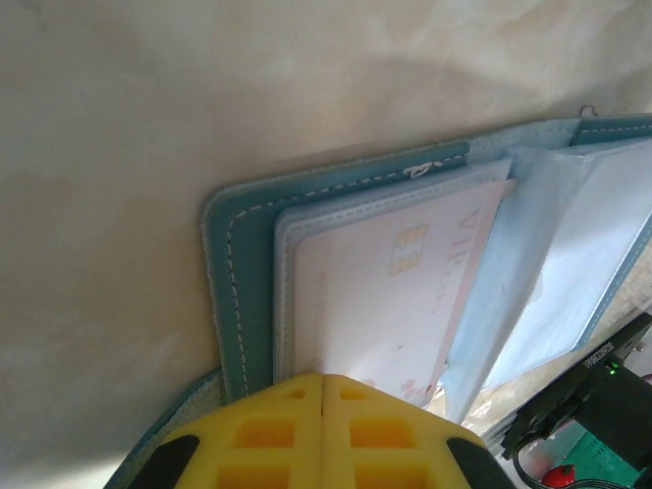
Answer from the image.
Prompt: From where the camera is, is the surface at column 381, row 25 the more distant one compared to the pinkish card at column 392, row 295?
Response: no

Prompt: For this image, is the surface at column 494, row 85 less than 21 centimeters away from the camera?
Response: yes

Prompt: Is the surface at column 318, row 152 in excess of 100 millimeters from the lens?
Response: no

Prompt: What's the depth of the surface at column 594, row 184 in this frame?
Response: 10.7 centimeters

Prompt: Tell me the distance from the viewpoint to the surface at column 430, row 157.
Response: 8.1 centimeters

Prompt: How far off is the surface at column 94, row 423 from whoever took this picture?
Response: 7.4 centimeters

